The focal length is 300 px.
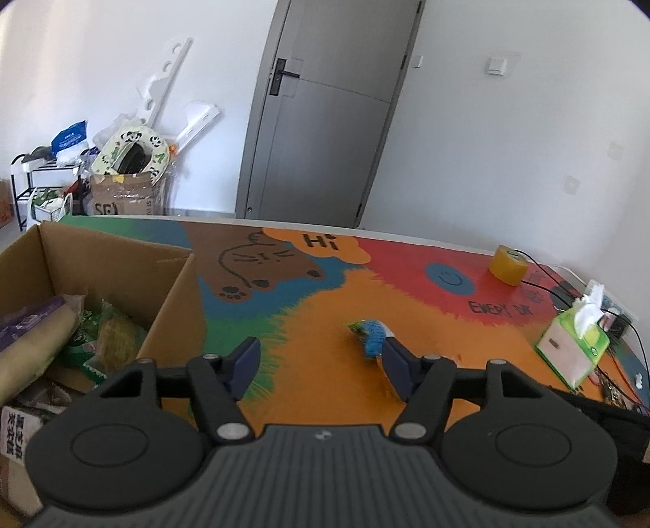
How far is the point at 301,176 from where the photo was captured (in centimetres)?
187.6

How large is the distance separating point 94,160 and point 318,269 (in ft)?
4.89

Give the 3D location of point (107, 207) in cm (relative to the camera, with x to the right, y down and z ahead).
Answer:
(-117.1, -34.6, 131.2)

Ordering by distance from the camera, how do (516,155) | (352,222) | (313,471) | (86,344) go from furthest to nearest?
1. (352,222)
2. (516,155)
3. (86,344)
4. (313,471)

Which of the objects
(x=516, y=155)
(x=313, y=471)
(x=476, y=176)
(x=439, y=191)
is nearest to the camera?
(x=313, y=471)

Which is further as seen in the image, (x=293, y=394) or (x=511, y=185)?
(x=511, y=185)

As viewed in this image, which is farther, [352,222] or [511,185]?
[352,222]

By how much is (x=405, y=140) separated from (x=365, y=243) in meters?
1.39

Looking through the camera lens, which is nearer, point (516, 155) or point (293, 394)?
point (293, 394)

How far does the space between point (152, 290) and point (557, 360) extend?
0.48 meters

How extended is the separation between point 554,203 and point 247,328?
0.98 m

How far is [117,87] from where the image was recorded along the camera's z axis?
1.20 m

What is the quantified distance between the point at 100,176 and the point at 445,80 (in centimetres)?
185.1

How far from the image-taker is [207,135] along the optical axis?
155.6cm

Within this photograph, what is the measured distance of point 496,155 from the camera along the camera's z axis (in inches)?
38.85

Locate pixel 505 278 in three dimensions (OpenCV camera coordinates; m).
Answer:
(0.360, 0.013, 0.522)

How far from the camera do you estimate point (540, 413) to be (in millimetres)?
56

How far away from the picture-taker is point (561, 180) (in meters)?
0.71

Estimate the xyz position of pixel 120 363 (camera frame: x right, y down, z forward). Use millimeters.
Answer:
(-129, 59, 156)

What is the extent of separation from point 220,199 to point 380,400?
1813 millimetres

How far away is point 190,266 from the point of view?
0.18 metres

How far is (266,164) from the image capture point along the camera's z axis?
1.77 meters

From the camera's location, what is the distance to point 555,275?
667 mm
